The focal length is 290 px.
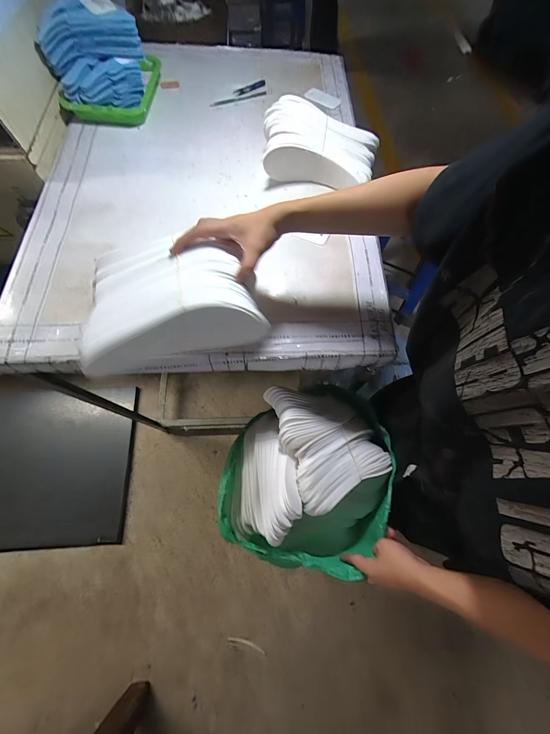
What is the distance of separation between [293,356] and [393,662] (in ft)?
4.189

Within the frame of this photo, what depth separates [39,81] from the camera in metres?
0.675

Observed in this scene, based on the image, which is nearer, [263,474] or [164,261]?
[164,261]

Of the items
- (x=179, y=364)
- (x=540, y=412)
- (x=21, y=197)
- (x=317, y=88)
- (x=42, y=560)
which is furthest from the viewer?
(x=42, y=560)

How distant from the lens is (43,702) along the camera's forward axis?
3.360 ft

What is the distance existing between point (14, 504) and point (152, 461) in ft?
1.744

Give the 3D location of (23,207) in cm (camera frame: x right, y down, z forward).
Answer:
(-59.6, -38.1, 70.5)

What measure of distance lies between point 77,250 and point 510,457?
2.557 feet

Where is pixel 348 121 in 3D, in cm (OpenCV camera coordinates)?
(22.4, -74.8, 84.7)

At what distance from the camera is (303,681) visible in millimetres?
1061

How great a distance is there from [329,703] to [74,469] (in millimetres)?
1280

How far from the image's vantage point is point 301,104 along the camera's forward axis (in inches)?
24.43

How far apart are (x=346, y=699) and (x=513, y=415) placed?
1343mm

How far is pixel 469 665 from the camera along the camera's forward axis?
104.2 centimetres

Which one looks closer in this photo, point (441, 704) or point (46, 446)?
point (441, 704)

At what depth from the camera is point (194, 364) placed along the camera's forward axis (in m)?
0.529

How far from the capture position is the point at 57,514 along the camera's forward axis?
48.60 inches

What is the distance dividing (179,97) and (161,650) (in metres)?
1.781

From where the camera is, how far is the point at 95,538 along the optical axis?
47.80 inches

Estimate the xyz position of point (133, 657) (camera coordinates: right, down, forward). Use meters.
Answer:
(-0.490, 1.011, 1.080)

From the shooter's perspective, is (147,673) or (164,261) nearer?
(164,261)

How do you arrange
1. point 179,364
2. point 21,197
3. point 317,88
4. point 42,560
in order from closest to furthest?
1. point 179,364
2. point 21,197
3. point 317,88
4. point 42,560

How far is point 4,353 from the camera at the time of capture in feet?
1.717
